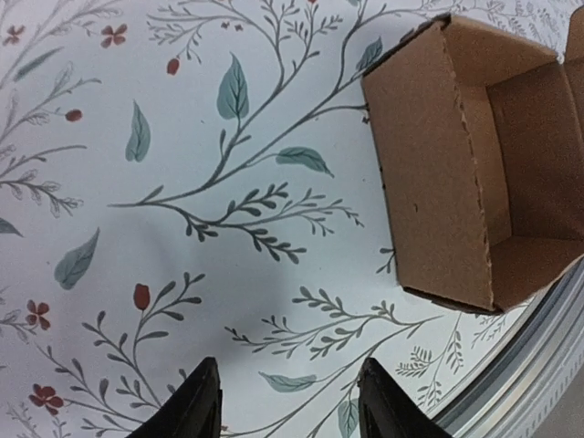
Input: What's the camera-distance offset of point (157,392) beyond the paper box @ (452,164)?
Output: 2.1 cm
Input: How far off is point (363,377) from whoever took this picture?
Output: 8.8 cm
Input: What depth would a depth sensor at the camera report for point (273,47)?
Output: 13.3 cm
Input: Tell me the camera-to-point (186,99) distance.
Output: 12.3 cm
